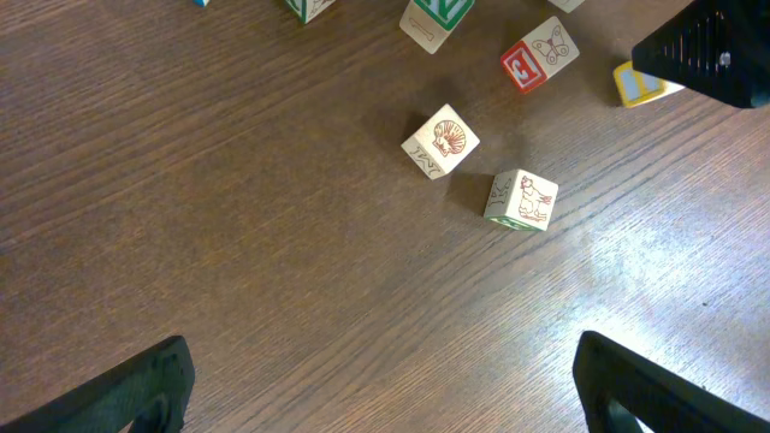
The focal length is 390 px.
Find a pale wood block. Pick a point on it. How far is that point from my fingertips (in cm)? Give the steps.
Where the fingertips would meet: pixel (382, 355), depth ≈ 9.5 cm
Pale wood block: pixel (522, 194), depth ≈ 23.4 cm
Forward = object depth − fingertip depth = 23.4 − 9.5 = 13.9 cm
Right of the fingertips ≈ 8.3 cm
Down from the fingertips ≈ -4.8 cm
Total distance = √(forward² + right² + down²) = √(13.9² + 8.3² + (-4.8)²) = 16.9 cm
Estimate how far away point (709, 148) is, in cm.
30.4
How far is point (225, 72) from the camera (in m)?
0.232
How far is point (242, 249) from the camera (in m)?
0.229
